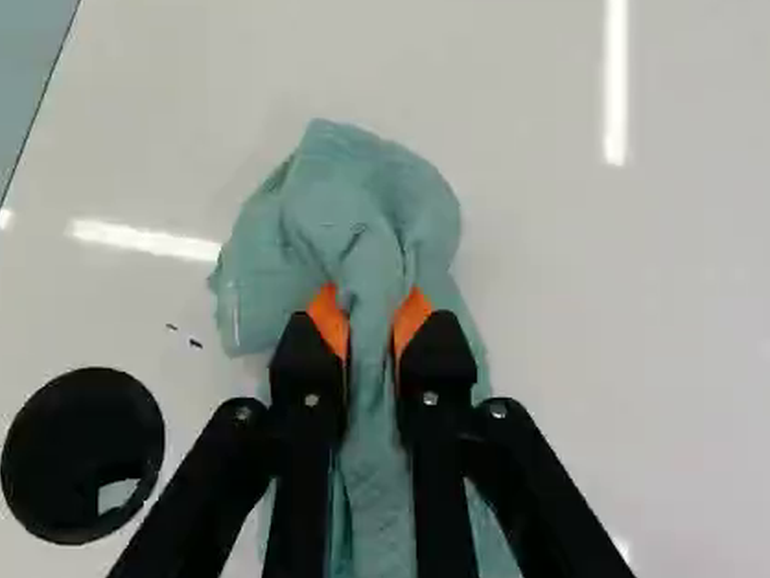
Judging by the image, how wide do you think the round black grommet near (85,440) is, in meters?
The breadth of the round black grommet near (85,440) is about 0.089 meters.
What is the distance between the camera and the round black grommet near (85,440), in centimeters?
The depth of the round black grommet near (85,440) is 24.5 centimeters.
